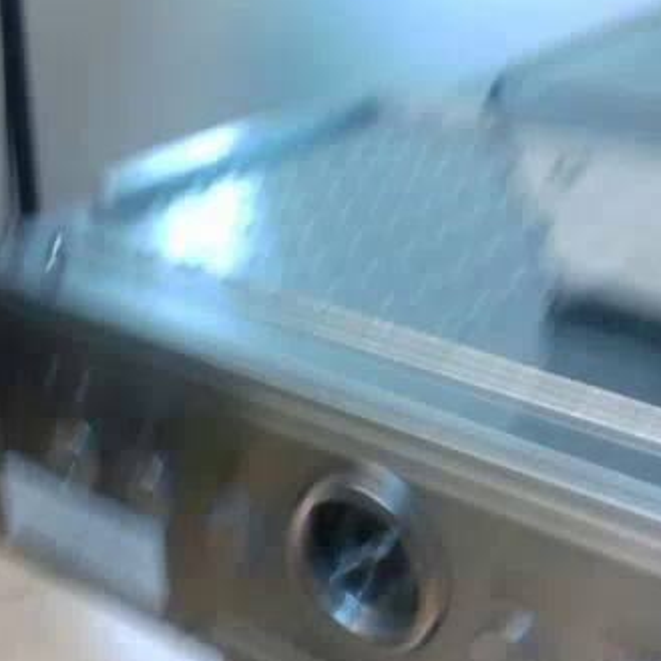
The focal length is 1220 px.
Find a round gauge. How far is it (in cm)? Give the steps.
Position in the image: (358, 557)
Opposite edges: (332, 477), (394, 643)
Apparent size = √((394 − 332)² + (643 − 477)²) = 177 px
Real size ≈ 4.4 cm
Depth = focal length × real size ÷ apparent size = 1220 × 4.4 ÷ 177 = 30.3 cm
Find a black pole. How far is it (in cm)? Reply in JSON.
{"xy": [21, 139], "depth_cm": 124.4}
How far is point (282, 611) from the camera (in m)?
0.326
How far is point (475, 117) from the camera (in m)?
0.471
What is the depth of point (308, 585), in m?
0.316
